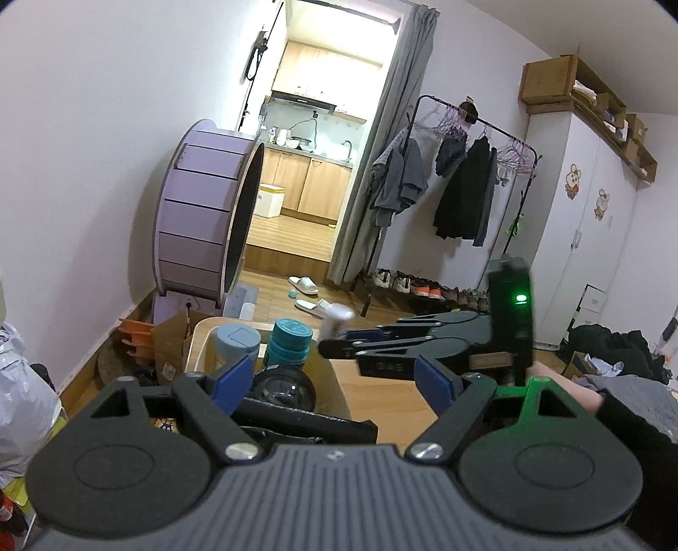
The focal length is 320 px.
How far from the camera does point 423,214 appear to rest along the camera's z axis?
2.172 metres

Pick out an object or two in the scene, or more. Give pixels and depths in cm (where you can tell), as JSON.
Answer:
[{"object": "container", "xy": [199, 338]}, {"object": "clothes rack", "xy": [465, 178], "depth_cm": 175.7}, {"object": "blurred bottle", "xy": [337, 317]}]

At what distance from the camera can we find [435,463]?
57 mm

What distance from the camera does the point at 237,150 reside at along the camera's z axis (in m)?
1.019

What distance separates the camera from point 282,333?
12.84 inches

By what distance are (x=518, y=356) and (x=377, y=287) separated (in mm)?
1845

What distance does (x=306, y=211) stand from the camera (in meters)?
3.555

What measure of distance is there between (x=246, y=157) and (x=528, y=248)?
1.946m

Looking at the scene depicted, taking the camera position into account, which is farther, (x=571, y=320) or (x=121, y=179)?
(x=571, y=320)

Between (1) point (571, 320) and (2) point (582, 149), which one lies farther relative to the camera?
(1) point (571, 320)

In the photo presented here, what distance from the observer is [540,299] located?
2.003m

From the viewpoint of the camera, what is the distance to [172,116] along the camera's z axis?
1015 mm

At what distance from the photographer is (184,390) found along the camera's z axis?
86 mm

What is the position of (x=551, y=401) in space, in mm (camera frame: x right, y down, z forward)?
(65, 34, 73)

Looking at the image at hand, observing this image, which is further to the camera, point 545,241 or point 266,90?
point 266,90

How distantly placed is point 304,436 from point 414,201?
1.757 m

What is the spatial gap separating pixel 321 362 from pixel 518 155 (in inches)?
88.98

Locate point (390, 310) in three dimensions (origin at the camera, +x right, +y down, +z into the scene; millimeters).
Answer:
(393, 173, 2173)
